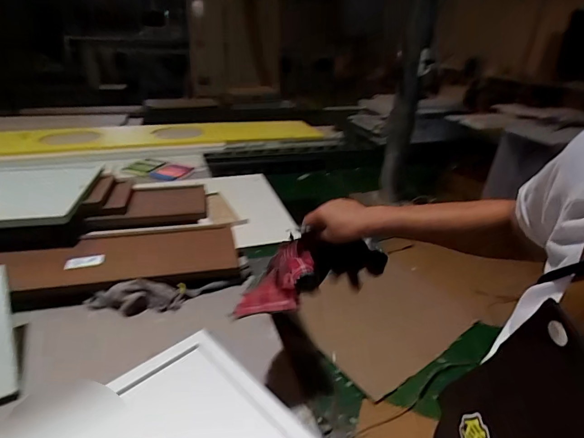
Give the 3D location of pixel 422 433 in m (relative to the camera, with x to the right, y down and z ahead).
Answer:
(0.471, 0.773, 1.285)

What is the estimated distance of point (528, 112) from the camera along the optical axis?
2426 millimetres

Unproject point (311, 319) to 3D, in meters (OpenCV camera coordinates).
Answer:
(0.120, 0.625, 2.221)

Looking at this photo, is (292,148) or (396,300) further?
(292,148)

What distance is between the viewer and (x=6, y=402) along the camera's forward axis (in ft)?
1.979

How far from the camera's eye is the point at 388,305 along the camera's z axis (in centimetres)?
229.1

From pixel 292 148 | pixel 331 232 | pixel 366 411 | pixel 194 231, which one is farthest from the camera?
pixel 292 148

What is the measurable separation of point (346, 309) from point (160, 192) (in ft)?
4.899

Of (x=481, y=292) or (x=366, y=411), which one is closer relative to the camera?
(x=366, y=411)

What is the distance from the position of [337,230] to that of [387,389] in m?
2.318

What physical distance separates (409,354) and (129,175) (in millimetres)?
2117

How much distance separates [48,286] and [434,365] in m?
1.466

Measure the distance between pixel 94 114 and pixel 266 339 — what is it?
2060 mm

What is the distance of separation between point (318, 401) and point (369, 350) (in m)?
1.112

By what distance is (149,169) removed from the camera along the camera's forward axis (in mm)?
1442

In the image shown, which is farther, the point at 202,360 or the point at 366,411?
the point at 366,411

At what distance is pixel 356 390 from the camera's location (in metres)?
1.447

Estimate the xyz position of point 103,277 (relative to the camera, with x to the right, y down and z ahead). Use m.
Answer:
(-0.447, 0.139, 0.845)

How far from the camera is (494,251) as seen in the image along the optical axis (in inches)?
18.92

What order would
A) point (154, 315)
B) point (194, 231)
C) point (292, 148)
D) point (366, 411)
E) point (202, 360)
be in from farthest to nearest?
point (292, 148) → point (366, 411) → point (194, 231) → point (154, 315) → point (202, 360)

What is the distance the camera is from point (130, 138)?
1.570 meters

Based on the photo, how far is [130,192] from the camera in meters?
1.140

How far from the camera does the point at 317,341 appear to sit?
2326 millimetres
